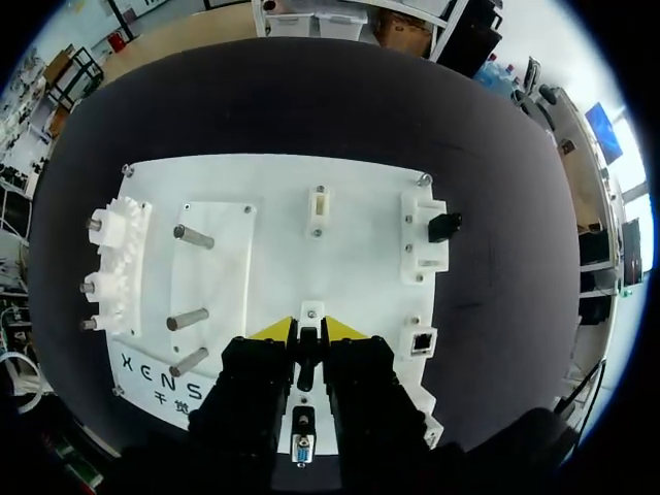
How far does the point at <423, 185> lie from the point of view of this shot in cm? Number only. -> 16.1
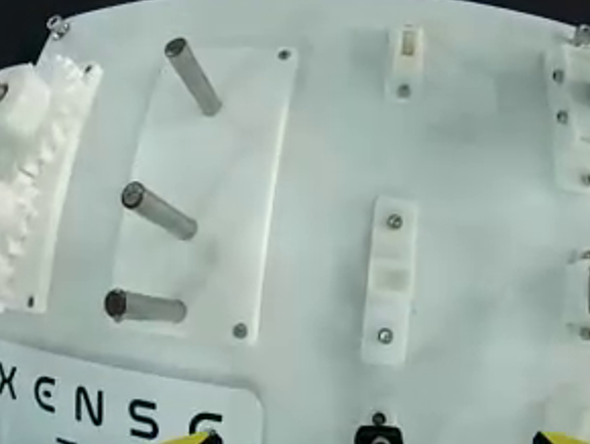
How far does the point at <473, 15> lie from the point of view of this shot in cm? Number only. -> 17.3
